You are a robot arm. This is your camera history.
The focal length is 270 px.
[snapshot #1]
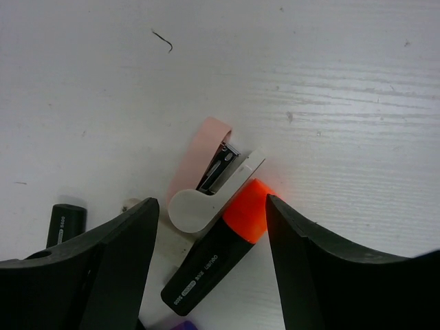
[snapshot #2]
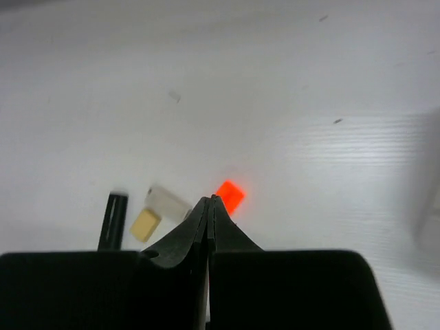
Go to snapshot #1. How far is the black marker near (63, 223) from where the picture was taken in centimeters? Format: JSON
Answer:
{"value_cm": 18.8}
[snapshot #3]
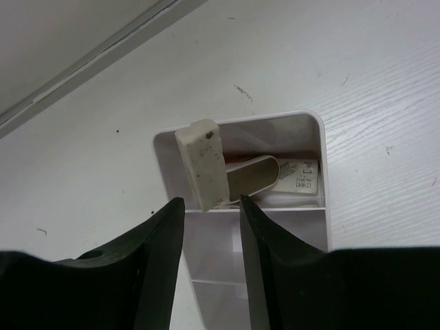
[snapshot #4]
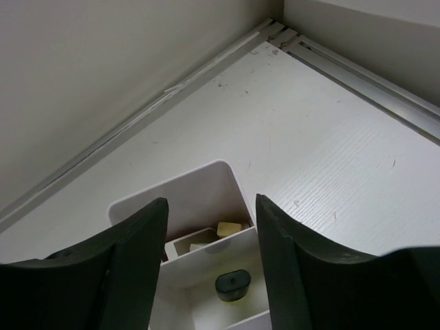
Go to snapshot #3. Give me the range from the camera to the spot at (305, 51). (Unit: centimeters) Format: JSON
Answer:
{"value_cm": 26.4}
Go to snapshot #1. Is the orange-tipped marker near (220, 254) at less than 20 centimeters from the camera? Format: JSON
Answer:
{"value": true}
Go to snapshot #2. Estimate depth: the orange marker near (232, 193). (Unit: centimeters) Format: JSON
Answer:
{"value_cm": 27.7}
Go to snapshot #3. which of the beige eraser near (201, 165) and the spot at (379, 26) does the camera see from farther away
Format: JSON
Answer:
{"value": "spot at (379, 26)"}
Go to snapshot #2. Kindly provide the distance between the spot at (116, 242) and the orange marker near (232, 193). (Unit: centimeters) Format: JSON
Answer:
{"value_cm": 14.9}
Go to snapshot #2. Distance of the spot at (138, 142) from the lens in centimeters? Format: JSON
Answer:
{"value_cm": 33.2}
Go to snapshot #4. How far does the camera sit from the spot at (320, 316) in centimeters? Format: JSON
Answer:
{"value_cm": 6.2}
